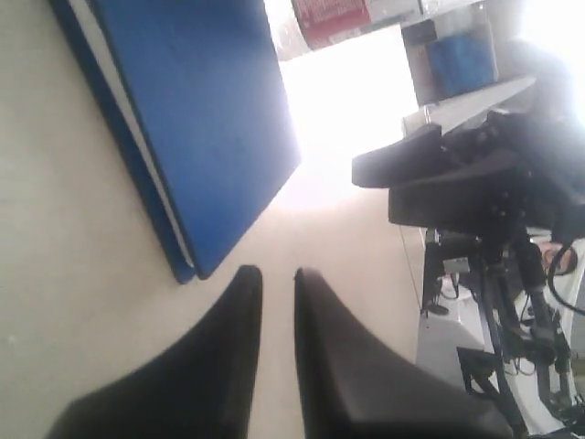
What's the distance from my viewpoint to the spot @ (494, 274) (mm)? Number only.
1166
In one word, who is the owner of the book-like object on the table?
The owner cannot be determined from the photo.
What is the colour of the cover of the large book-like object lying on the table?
Dark blue
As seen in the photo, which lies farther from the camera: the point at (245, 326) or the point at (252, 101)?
point at (252, 101)
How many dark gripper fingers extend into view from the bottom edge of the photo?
Two
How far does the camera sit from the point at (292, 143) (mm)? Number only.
347
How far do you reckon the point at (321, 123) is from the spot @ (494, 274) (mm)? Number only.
875
